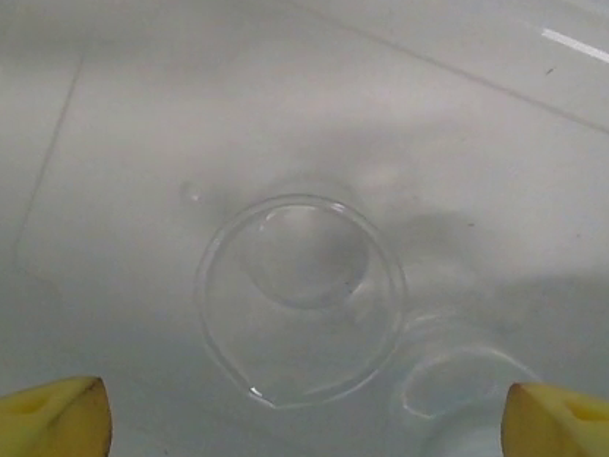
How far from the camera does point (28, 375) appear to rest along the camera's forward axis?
7.96 inches

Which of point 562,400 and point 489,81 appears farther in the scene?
point 489,81

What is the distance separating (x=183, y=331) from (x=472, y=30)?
5.37 inches

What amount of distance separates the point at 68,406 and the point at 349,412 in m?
0.131

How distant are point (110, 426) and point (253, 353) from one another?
10.0 cm

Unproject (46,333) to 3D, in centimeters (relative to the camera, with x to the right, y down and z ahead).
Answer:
(-9.1, 3.7, 19.9)

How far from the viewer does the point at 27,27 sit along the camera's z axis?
0.185 meters

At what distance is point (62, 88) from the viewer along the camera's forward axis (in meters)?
0.187

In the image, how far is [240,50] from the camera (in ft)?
0.595

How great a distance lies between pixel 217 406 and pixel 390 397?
0.059 meters

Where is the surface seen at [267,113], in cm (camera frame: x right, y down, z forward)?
(-1.2, -3.7, 18.4)

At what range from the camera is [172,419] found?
0.201m

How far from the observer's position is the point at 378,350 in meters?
0.192

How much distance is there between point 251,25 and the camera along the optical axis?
0.180 meters

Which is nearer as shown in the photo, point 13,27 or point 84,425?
point 84,425

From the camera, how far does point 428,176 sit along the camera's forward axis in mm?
183

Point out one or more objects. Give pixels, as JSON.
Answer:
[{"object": "small clear glass beaker", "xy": [299, 292]}]

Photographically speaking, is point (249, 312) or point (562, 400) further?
point (249, 312)
